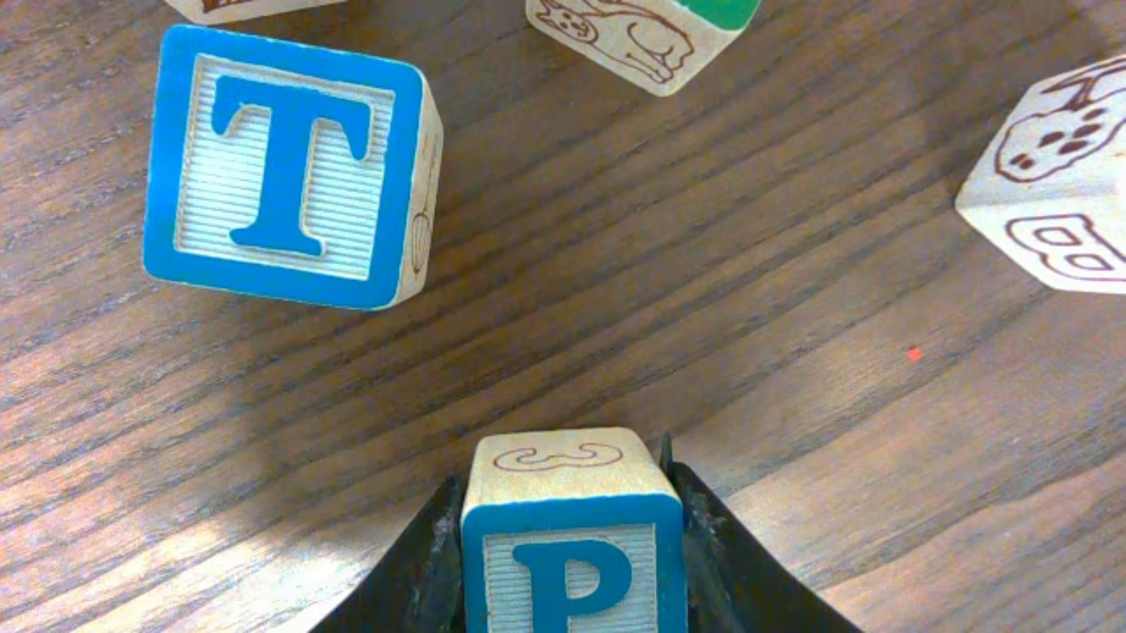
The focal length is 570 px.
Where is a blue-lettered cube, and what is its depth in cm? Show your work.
Position in the image: (294, 160)
Endpoints: (275, 298), (309, 49)
Size in pixels = √((309 - 275)² + (298 - 49)²) = 251 px
Real size ≈ 2.9 cm
Depth = focal length × real size / size in pixels = 570 × 2.9 / 251 = 6.6 cm
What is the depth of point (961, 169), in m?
0.109
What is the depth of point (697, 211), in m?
0.104
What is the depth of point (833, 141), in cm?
10.6
